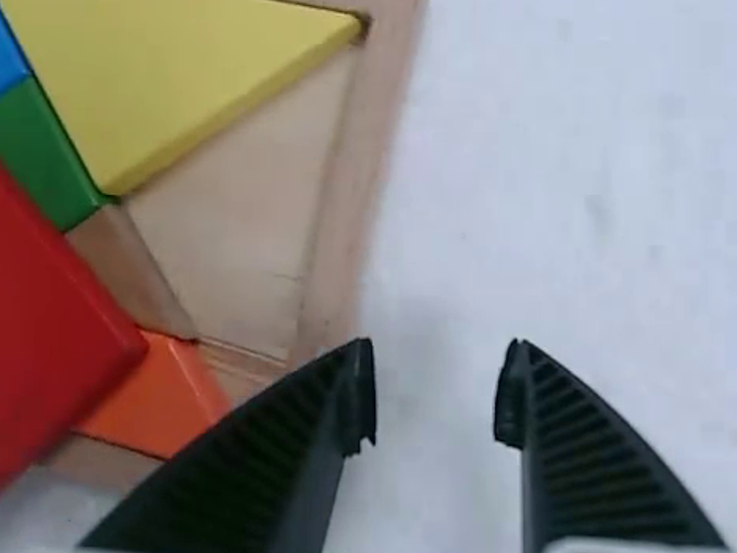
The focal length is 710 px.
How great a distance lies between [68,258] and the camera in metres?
0.159

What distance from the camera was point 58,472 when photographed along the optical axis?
16.8 cm

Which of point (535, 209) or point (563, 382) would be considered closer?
point (563, 382)

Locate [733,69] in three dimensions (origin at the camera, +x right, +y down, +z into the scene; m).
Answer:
(0.071, -0.040, 0.135)

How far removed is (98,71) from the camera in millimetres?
164

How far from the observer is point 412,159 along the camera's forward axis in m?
0.152

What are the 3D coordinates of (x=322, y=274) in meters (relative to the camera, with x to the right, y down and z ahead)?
(-0.010, -0.001, 0.156)

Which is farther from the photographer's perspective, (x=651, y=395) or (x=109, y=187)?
(x=109, y=187)

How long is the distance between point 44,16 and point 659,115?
140mm

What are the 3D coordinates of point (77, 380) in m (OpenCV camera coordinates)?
(-0.062, 0.022, 0.156)

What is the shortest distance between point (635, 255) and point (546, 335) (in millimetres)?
24

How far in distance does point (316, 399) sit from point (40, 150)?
10.1cm

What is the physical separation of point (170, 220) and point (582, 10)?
102mm

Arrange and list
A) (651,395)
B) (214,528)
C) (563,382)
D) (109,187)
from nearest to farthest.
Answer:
(214,528) → (563,382) → (651,395) → (109,187)

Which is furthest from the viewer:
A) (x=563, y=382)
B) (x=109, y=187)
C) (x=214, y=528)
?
(x=109, y=187)

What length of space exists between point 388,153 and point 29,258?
0.082 metres

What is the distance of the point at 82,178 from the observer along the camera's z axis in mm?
165

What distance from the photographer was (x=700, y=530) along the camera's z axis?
0.276ft

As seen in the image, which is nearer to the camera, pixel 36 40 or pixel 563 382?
pixel 563 382

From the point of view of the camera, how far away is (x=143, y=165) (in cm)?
16.3

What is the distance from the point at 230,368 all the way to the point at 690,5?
12.2 cm

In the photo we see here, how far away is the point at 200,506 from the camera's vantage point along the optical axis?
0.089 meters

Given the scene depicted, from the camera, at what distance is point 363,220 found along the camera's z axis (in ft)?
0.510
